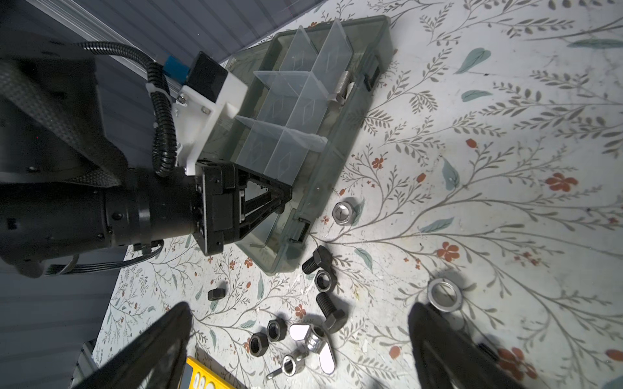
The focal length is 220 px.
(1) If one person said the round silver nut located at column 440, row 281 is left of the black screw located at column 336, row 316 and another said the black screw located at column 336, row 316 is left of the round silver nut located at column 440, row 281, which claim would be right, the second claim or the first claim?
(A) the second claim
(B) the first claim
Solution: A
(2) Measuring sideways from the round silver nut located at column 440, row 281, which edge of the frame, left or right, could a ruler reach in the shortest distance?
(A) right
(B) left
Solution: A
